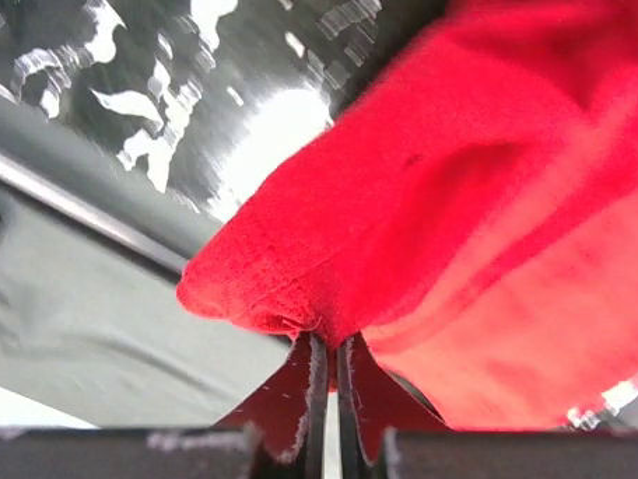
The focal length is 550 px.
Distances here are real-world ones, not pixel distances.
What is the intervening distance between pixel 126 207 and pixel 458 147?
14.6 centimetres

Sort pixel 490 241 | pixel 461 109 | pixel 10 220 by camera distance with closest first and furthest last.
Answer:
pixel 461 109
pixel 490 241
pixel 10 220

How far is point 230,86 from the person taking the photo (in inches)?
8.32

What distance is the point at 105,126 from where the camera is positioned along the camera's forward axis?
0.726ft

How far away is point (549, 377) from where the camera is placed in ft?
0.924

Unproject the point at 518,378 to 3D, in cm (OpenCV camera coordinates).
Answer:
(10.6, 7.4, 28.4)

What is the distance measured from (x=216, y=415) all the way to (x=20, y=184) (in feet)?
0.527

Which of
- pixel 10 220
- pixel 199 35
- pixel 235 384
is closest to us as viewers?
pixel 199 35

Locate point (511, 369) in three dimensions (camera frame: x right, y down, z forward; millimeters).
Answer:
(101, 68, 281)

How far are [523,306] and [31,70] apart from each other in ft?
0.758

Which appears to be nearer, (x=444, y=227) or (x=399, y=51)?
(x=444, y=227)

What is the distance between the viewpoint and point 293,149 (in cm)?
22.5

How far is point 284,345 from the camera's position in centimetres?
28.3

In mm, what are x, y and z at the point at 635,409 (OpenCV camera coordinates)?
(187, 100, 310)

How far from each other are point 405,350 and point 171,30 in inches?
7.21

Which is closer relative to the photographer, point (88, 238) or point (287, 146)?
point (287, 146)

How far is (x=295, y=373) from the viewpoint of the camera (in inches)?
4.11

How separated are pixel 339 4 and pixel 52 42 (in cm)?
10.5

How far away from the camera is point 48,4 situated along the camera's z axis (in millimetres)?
197

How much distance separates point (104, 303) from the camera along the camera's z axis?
0.883ft

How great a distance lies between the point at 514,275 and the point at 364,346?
14.8 centimetres

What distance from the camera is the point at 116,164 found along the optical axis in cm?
23.1

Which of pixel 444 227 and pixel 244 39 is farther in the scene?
pixel 244 39
